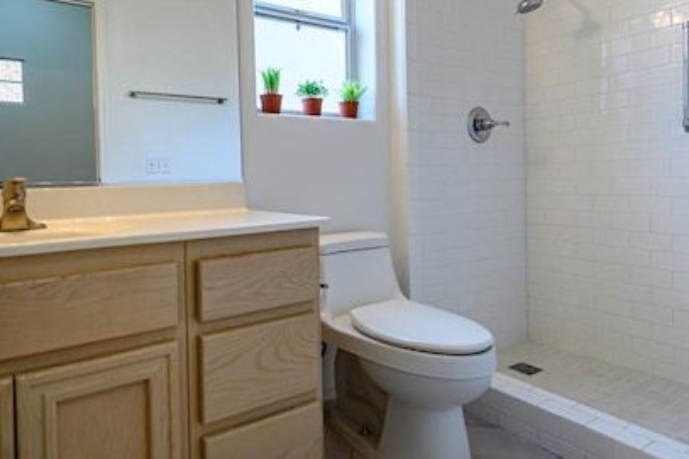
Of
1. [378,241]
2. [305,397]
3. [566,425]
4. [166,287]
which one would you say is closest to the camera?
[166,287]

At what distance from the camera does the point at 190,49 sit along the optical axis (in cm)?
181

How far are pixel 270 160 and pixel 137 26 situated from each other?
0.62 metres

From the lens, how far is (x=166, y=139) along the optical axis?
178cm

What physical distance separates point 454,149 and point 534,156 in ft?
1.80

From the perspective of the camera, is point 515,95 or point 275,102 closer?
point 275,102

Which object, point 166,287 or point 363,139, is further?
point 363,139

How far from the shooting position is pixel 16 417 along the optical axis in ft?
3.54

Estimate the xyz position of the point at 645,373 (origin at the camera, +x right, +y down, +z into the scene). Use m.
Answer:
(1.32, 0.63, 2.31)

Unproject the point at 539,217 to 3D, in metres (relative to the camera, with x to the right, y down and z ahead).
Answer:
(1.01, -0.06, 2.70)

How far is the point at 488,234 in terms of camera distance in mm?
2579

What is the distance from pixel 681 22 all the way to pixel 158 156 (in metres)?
2.10

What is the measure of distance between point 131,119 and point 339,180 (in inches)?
32.2

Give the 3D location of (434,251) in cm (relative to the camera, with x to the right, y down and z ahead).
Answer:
(41, 10, 238)

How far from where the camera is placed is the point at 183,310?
126 centimetres

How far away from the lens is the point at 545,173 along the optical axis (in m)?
2.65

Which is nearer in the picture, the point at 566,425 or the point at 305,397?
the point at 305,397

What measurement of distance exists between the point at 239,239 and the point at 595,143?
1.86 m

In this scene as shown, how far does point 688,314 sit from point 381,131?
58.8 inches

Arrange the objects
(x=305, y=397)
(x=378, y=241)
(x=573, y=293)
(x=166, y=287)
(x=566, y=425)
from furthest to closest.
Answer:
1. (x=573, y=293)
2. (x=378, y=241)
3. (x=566, y=425)
4. (x=305, y=397)
5. (x=166, y=287)

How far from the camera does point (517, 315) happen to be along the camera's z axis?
274 centimetres

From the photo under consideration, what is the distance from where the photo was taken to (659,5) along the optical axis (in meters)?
2.13

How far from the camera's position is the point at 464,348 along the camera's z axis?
151 cm
